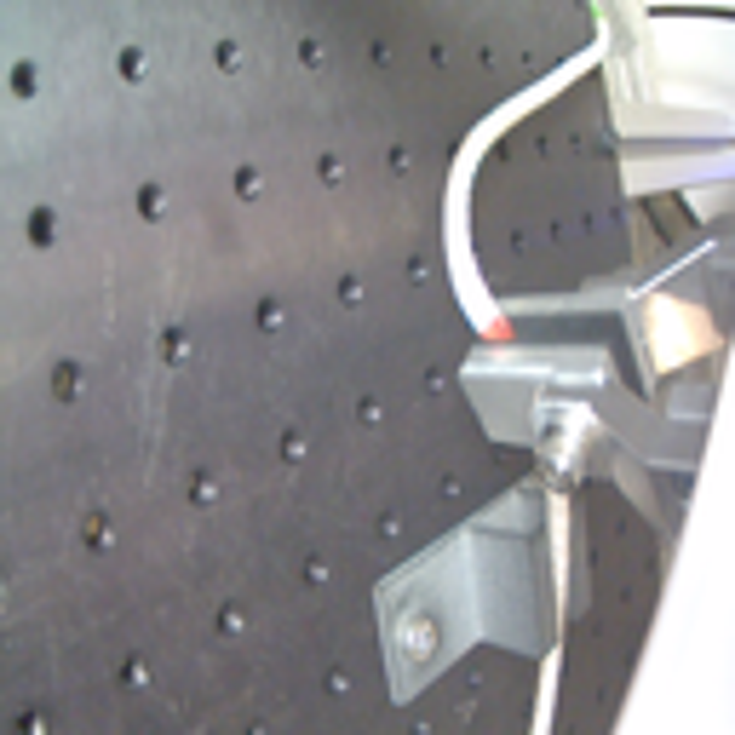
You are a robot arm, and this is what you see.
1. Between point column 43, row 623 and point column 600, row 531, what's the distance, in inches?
The distance is about 8.2 inches.
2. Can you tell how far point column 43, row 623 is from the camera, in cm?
That's 11.0 centimeters.
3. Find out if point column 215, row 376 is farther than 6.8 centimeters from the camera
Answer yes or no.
Yes
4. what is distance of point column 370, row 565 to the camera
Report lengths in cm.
16.2 centimeters.
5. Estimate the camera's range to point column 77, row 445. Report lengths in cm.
11.6 centimeters.
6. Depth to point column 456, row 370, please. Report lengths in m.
I'd say 0.184 meters.
